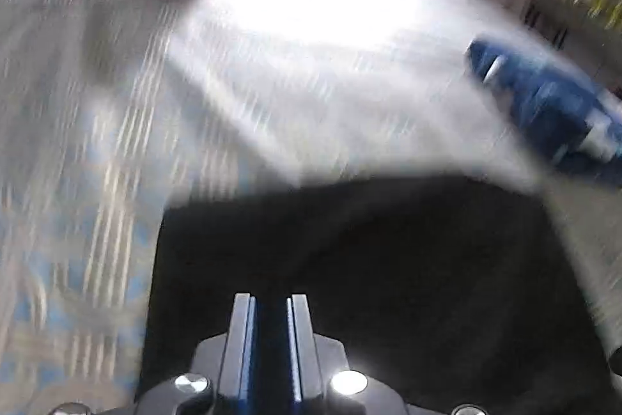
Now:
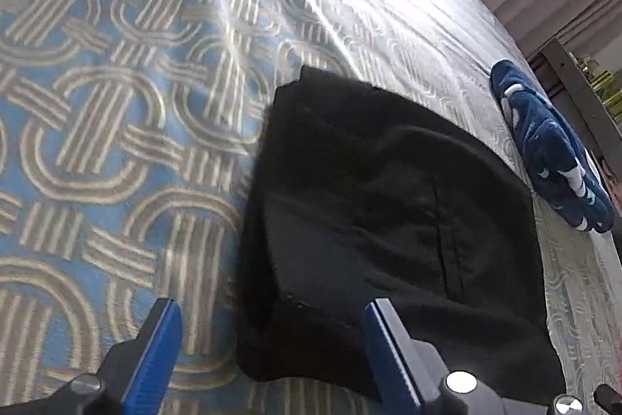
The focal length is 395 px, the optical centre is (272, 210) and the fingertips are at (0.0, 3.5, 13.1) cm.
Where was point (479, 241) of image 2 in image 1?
[481, 295]
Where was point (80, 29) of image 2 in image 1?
out of view
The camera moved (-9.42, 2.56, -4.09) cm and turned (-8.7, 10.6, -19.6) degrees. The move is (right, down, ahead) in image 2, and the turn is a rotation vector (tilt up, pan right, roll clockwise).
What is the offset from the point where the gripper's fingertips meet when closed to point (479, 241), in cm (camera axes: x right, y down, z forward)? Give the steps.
Match in image 1: (481, 295)
Lens distortion: too large to triangulate
Depth ~ 23.1 cm
Right of the camera ~ 13.5 cm
Down from the camera ~ 2.0 cm
From the fingertips = (right, down, depth) - fingertips = (13.5, 2.0, 23.1) - (0.0, 3.5, 13.1) = (13.5, -1.5, 10.0) cm
If I closed now, would that point be between the fingertips? no
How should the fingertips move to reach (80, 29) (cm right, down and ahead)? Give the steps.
Match in image 1: out of view, so can't triangulate
Depth ~ 18.7 cm
Right of the camera ~ -10.9 cm
Down from the camera ~ -10.2 cm
From the fingertips = (right, down, depth) - fingertips = (-10.9, -10.2, 18.7) - (0.0, 3.5, 13.1) = (-10.9, -13.7, 5.6) cm
If I closed now, would that point be between the fingertips? no
